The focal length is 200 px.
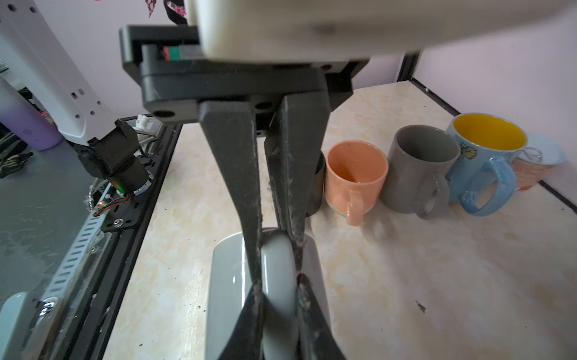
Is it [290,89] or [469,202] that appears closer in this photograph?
[290,89]

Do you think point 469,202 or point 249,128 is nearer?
point 249,128

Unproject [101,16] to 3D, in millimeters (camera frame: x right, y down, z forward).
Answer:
(-454, -368, 512)

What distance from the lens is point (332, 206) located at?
33.9cm

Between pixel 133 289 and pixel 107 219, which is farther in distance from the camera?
pixel 107 219

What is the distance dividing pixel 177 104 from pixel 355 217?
250 mm

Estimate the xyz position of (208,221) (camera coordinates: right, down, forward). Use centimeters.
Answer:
(-13.3, 8.8, 37.2)

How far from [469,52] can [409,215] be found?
0.431 metres

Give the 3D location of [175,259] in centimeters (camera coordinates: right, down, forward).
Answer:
(-17.2, 13.7, 33.2)

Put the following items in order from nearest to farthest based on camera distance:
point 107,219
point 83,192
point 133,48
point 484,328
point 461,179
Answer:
point 133,48 → point 484,328 → point 461,179 → point 107,219 → point 83,192

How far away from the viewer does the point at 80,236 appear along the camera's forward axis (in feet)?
1.244

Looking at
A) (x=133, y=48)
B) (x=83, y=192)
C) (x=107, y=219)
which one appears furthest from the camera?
(x=83, y=192)

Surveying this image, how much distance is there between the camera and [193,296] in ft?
0.958

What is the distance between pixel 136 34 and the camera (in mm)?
72

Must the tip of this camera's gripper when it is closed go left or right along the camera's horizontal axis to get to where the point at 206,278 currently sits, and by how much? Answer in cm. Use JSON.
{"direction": "left", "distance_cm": 11.1}

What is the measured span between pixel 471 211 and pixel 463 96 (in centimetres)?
36.2

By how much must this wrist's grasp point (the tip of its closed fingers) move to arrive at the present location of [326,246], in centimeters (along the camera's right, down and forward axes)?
(7.3, 6.2, 22.4)

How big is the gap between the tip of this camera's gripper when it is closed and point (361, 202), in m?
0.201

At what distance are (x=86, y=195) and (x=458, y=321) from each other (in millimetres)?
686

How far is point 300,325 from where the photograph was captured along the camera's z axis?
6.4cm

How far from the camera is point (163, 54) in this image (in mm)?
76

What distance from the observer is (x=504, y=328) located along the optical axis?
0.234m

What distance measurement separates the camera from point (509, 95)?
0.414 m

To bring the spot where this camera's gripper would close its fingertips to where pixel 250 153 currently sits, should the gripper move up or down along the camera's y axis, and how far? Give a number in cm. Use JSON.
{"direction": "up", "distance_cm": 5.7}

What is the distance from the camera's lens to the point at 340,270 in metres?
0.293

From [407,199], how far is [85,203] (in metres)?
0.624

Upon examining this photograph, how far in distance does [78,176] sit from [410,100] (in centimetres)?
87.1
